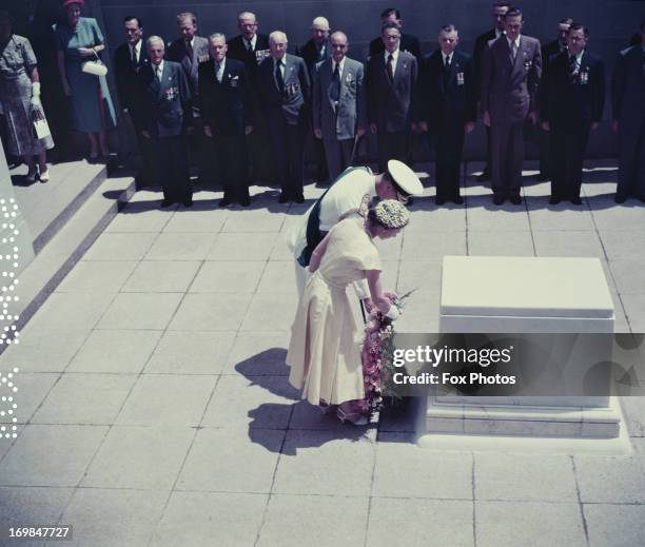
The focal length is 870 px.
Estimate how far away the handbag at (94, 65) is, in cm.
1051.6
